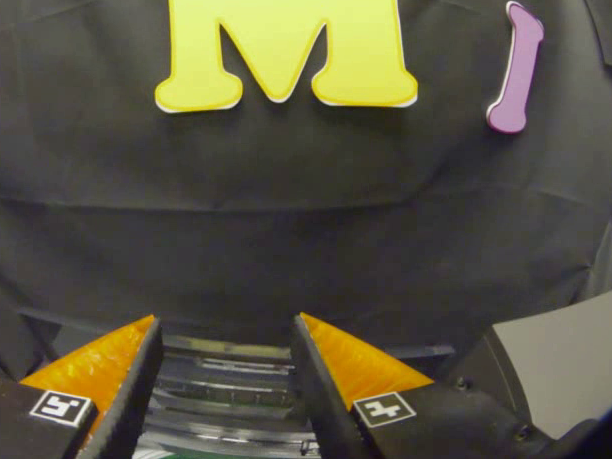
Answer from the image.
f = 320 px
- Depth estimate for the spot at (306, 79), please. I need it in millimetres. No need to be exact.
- 386 mm.
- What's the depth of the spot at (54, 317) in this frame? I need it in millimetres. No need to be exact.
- 584 mm.
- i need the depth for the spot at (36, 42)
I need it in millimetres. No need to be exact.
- 265 mm.
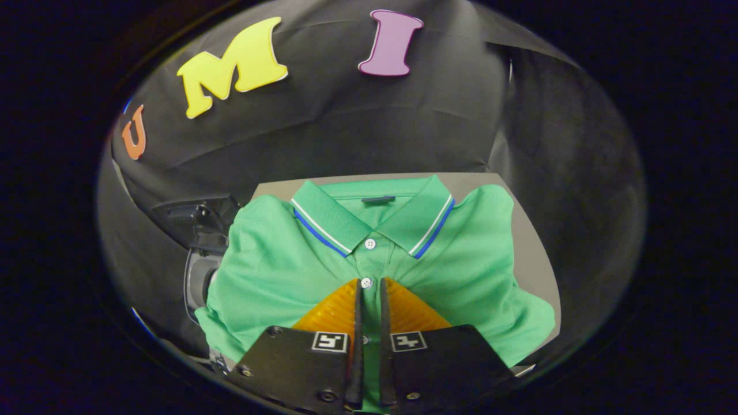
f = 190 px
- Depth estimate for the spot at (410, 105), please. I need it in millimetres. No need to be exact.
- 461 mm.
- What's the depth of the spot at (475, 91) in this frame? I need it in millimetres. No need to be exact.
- 376 mm.
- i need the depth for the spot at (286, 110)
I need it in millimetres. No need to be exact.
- 416 mm.
